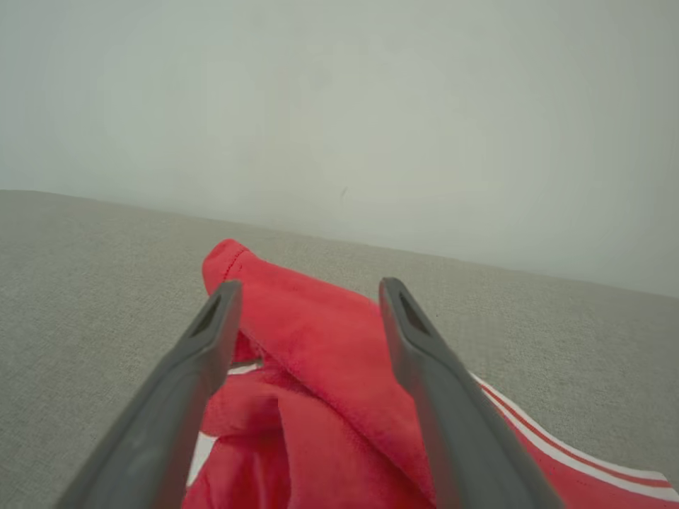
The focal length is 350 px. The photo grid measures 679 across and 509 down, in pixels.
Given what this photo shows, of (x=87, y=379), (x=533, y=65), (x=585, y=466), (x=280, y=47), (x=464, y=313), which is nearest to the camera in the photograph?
(x=585, y=466)

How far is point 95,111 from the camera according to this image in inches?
23.31

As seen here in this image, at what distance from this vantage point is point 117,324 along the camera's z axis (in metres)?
0.258

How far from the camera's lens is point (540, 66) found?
1.381 ft

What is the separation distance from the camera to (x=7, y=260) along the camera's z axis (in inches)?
12.93

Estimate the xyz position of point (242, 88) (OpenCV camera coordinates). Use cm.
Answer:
(-14.1, -24.2, 51.5)

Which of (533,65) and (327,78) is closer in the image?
(533,65)

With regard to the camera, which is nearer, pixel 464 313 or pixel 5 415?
pixel 5 415

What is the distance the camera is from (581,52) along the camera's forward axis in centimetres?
40.5

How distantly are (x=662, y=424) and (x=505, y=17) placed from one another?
0.426 metres

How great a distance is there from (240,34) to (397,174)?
288 millimetres

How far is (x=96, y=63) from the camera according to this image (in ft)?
1.816

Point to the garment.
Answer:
(309,340)

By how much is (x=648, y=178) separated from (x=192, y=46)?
24.89 inches

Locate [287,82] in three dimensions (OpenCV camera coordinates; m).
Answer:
(-0.072, -0.239, 0.497)

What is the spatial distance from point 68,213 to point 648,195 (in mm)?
745

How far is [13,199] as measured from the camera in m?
0.481

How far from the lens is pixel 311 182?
551mm
